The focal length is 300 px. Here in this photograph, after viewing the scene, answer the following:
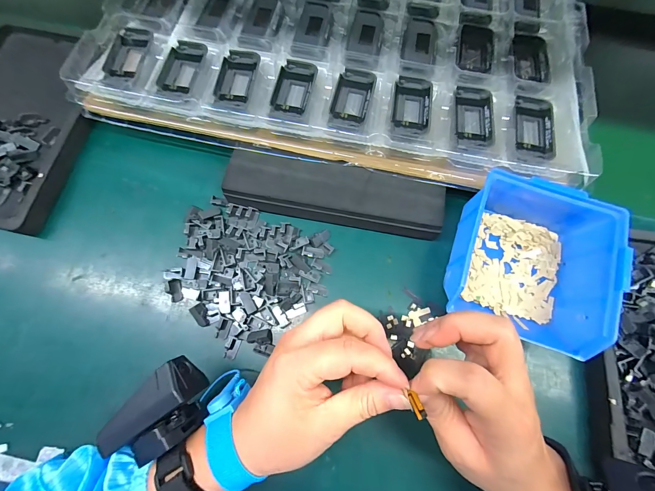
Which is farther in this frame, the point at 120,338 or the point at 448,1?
the point at 448,1

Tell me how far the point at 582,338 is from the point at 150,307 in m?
0.390

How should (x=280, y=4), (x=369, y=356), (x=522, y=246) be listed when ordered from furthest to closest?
(x=280, y=4), (x=522, y=246), (x=369, y=356)

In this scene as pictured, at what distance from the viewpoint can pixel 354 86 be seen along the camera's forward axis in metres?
0.310

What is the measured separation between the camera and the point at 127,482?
0.650 ft

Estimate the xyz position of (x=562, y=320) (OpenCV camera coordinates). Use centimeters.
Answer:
(22.1, 7.0, 28.5)

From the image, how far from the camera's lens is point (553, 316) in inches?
11.62

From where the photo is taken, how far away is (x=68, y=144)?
1.062ft

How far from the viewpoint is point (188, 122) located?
29.7 cm

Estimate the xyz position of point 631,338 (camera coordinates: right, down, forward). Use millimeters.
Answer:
(272, 83, 271)

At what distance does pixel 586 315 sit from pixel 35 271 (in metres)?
0.521

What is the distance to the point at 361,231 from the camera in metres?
0.317

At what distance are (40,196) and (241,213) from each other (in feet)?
0.670

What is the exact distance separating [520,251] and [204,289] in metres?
0.318

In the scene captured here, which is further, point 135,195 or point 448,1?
point 448,1

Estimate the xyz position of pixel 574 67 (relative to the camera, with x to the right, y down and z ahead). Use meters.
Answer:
(0.260, -0.187, 0.318)

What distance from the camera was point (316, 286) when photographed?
0.990 ft

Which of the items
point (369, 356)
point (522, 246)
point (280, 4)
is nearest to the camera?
point (369, 356)

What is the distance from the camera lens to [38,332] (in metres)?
0.292

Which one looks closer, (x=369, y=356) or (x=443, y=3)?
(x=369, y=356)

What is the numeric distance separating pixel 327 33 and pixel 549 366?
409 millimetres

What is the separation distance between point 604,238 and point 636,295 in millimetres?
71

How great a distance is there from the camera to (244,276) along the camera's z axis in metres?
0.299
